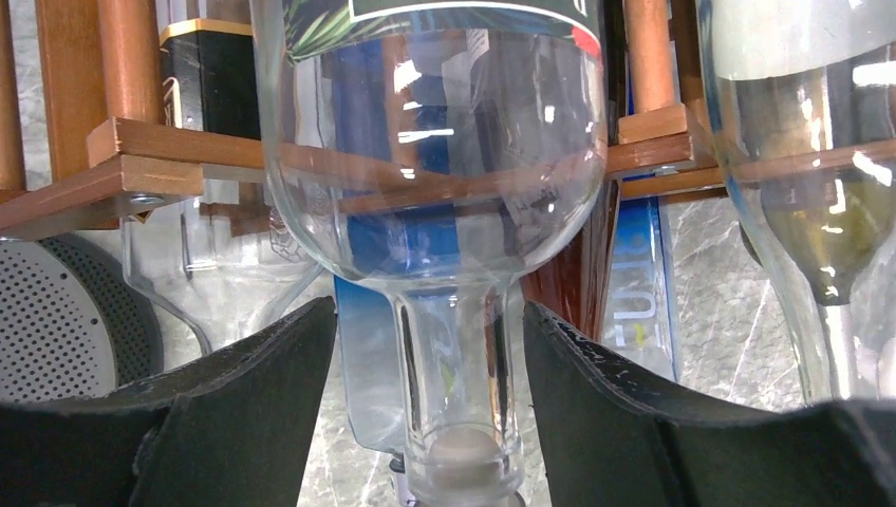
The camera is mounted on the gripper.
Q: Turn the image a quarter turn anticlockwise: which of the blue label at (636, 278) or the leafy label at (316, 24) is then nearer the left-hand edge?
A: the leafy label
Q: To blur out the blue label at (636, 278) for privacy, which half of the image should I blur, left or right?
A: right
Q: For someone standing behind the camera and looking the same way, is the blue label at (636, 278) to their left or right?
A: right
Q: To drag a selection box from the center of the blue label at (636, 278) to the center of the leafy label at (316, 24) in top-origin pixel coordinates, would the y displacement be negative or positive?
A: negative
